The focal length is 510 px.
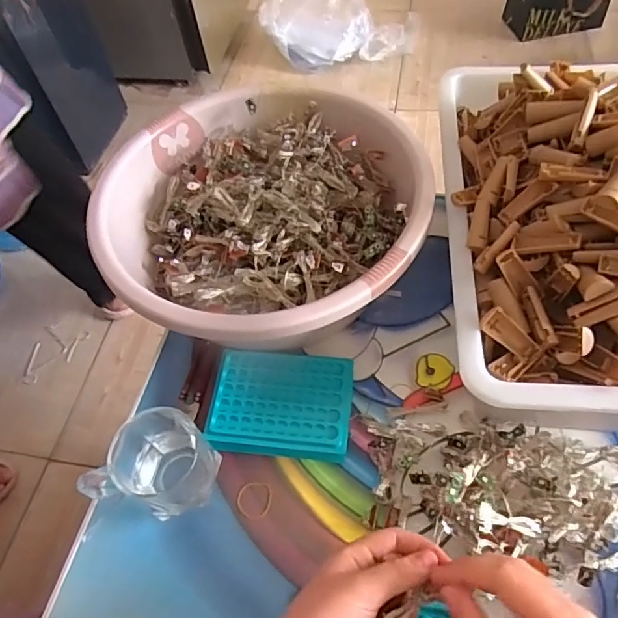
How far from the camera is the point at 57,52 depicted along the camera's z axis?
176.4cm

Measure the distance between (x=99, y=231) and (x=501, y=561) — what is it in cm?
42.7

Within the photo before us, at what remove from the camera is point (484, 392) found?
1.223ft

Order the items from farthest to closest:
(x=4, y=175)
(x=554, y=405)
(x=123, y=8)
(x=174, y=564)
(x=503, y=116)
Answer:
(x=123, y=8)
(x=4, y=175)
(x=503, y=116)
(x=174, y=564)
(x=554, y=405)

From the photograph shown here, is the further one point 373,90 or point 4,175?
point 373,90

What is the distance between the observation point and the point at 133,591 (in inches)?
16.94

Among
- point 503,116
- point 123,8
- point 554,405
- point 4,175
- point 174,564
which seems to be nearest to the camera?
point 554,405

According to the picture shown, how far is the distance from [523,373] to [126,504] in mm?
358

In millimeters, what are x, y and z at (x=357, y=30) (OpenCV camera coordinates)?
(160, -920, 1693)

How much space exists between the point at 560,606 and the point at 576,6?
1.848 meters

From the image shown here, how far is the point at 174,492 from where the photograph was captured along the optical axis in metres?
0.437

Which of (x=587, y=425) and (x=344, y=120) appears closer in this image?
(x=587, y=425)

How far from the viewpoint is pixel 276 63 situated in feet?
5.714

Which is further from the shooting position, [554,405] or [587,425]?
[587,425]

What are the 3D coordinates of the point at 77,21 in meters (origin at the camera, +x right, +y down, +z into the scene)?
(-0.753, -0.935, 1.666)

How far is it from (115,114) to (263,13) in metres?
0.616

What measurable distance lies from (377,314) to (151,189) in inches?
11.46

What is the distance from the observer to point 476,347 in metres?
0.396

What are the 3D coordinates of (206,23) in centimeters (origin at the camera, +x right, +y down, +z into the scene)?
(-32.0, -89.2, 159.9)

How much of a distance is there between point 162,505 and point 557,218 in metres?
0.400

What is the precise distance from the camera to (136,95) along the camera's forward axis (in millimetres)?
1670

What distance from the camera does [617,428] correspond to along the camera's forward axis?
470 mm

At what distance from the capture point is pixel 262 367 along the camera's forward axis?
0.501m
